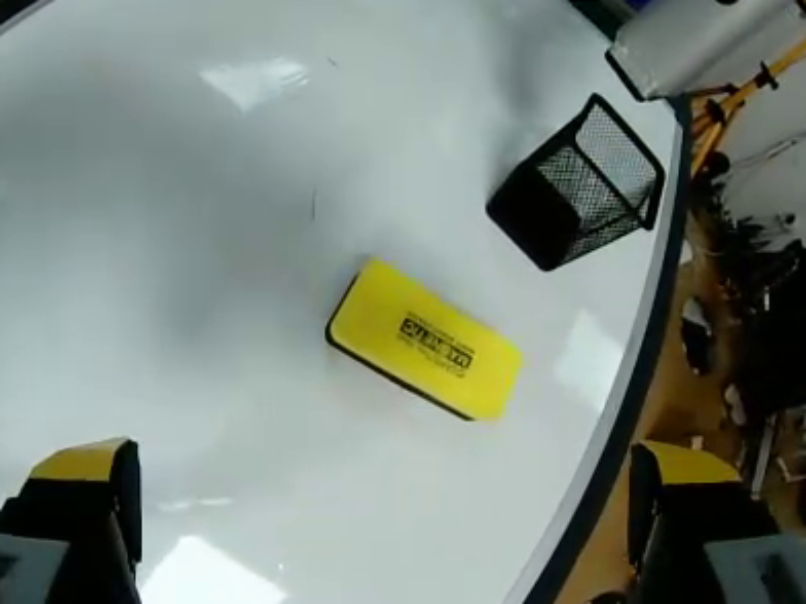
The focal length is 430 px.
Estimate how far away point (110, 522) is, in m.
0.056
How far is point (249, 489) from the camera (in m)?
0.193
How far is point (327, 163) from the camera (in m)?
0.275
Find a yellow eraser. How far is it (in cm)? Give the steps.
Pixel: (395, 325)
Edges: (405, 385), (451, 307)
Apparent size = sqrt((451 - 405)^2 + (385 - 307)^2) = 91 px
True size: about 4.9 cm
Distance from the camera = focal length * true size / apparent size = 430 * 4.9 / 91 = 23.2 cm
